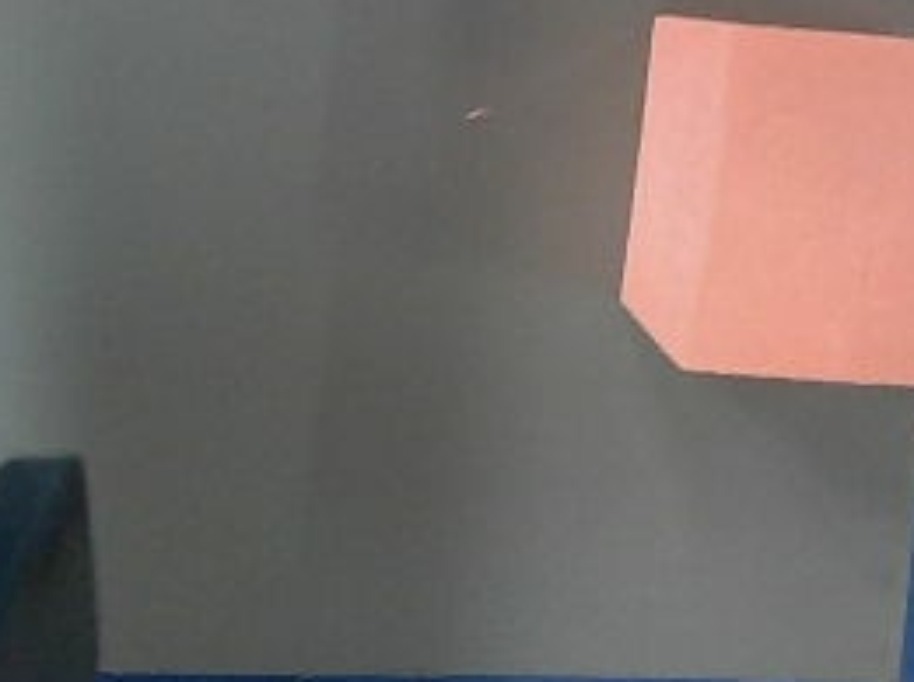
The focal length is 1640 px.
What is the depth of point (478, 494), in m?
0.358
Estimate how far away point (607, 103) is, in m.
0.354
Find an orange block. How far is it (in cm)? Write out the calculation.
Pixel: (824, 183)
Opposite edges: (805, 376), (845, 36)
Size in the image = sqrt((845 - 805)^2 + (376 - 36)^2) = 342 px
True size: about 6.2 cm
Distance = focal length * true size / size in the image = 1640 * 6.2 / 342 = 29.7 cm
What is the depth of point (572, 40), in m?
0.352
